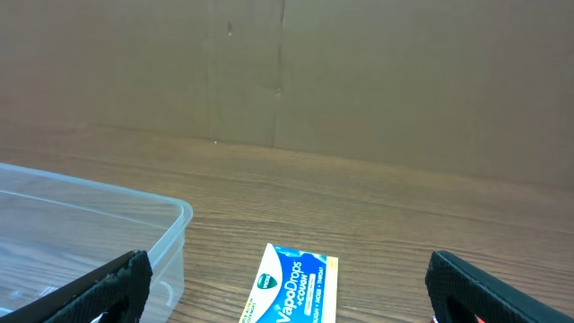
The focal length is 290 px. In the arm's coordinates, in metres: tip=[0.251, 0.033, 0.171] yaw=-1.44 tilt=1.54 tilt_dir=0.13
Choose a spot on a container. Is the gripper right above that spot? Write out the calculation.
Container: at (76, 221)
Going straight down, the gripper lands: below the image
Error right in the image: about -0.216 m
Error up in the image: about 0.180 m
Image right, in the arm's axes = (cos(yaw), sin(yaw)) = (cos(-1.44), sin(-1.44)) = (0.130, -0.991)
Image up, in the arm's axes = (-sin(yaw), cos(yaw)) = (0.991, 0.130)
Move = error right * image right + error up * image up = -0.216 * (0.130, -0.991) + 0.180 * (0.991, 0.130) = (0.150, 0.237) m
Target = tip + move = (0.251, 0.033) + (0.150, 0.237) = (0.401, 0.270) m
Length of the move = sqrt(0.150^2 + 0.237^2) = 0.280 m
Lined up (within 0.02 m)? 0.280 >= 0.02, so no
